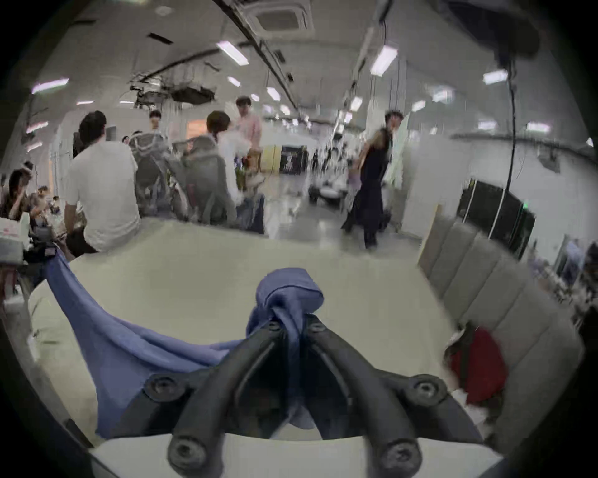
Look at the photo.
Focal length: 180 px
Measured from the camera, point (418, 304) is 0.6 metres away.
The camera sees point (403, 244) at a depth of 2.3 metres.
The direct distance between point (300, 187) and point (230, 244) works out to 4.4 metres.
